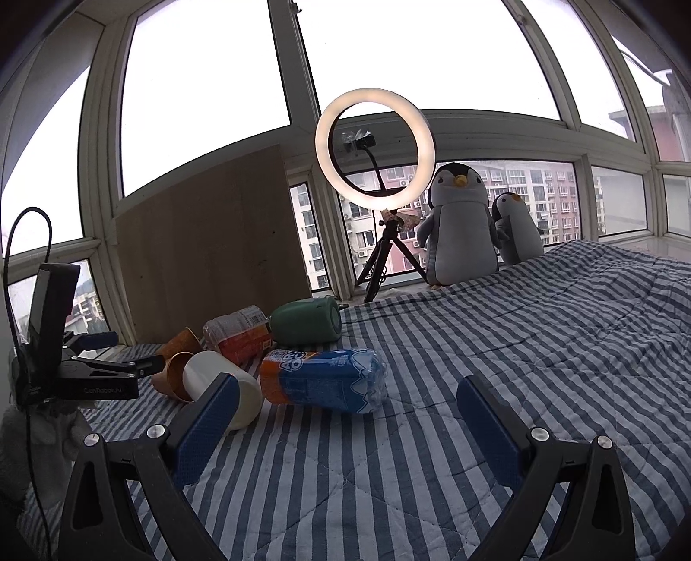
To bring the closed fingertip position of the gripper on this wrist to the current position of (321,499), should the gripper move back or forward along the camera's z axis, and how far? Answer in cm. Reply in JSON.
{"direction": "forward", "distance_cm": 3.3}

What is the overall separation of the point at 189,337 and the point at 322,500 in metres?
0.383

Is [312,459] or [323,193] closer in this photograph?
[312,459]

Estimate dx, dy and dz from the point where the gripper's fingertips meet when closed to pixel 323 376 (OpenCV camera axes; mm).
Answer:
(-23, 35, 112)

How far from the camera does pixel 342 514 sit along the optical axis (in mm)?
144

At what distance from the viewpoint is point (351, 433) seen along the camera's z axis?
0.231 metres

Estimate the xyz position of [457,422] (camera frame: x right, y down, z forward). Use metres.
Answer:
(0.100, 0.112, 0.208)

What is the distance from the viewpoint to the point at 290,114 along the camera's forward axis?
0.532m

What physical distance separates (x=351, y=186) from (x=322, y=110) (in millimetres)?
257

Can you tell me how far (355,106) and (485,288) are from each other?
1.439 feet

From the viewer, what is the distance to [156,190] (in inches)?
22.06

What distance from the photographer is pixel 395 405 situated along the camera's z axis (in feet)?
0.838

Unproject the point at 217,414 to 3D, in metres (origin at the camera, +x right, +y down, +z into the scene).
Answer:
(-0.049, 0.043, 0.085)

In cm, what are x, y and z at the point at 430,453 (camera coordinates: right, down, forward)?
(6.8, 12.6, 18.4)

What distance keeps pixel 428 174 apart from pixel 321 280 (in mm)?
392

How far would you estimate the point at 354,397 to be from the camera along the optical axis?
0.229m

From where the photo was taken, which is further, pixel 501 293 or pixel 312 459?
pixel 501 293

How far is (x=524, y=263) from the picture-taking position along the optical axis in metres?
0.513

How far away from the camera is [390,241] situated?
59.7 cm

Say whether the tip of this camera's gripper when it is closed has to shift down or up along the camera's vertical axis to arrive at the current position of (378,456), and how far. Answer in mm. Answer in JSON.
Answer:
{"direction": "down", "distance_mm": 96}

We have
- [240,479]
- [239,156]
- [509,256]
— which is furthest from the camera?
[509,256]

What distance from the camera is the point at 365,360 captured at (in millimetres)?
242

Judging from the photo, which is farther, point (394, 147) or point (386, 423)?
point (394, 147)

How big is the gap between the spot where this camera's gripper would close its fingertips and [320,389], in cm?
12.5

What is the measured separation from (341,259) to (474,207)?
0.343m

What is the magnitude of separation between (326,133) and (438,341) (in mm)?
452

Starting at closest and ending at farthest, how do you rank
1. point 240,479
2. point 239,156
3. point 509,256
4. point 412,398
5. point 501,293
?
point 240,479
point 412,398
point 501,293
point 239,156
point 509,256
